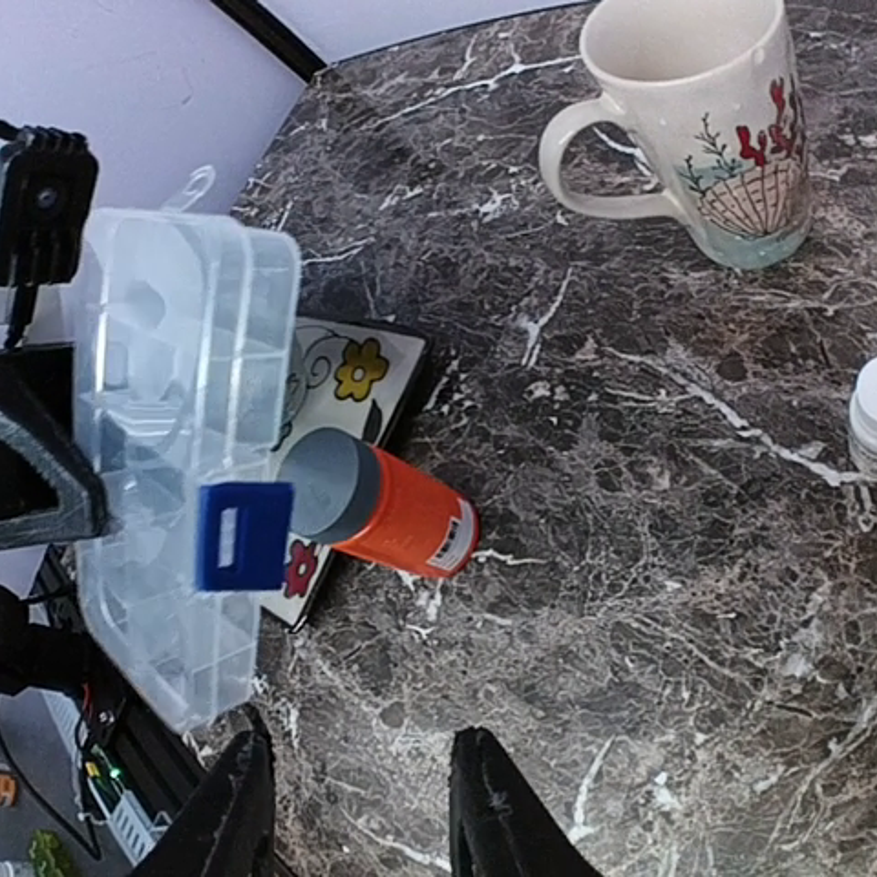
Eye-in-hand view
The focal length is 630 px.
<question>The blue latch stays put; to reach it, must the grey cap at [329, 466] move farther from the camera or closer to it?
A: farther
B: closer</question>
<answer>B</answer>
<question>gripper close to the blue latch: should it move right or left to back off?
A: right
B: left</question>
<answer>A</answer>
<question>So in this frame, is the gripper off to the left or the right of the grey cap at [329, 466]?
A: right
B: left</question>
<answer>A</answer>
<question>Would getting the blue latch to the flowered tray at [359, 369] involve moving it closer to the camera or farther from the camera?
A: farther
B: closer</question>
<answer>A</answer>
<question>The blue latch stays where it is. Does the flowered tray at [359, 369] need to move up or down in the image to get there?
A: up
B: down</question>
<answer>B</answer>
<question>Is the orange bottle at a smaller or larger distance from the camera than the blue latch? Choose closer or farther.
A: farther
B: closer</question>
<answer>A</answer>
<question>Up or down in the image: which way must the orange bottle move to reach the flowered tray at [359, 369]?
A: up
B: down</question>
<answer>A</answer>
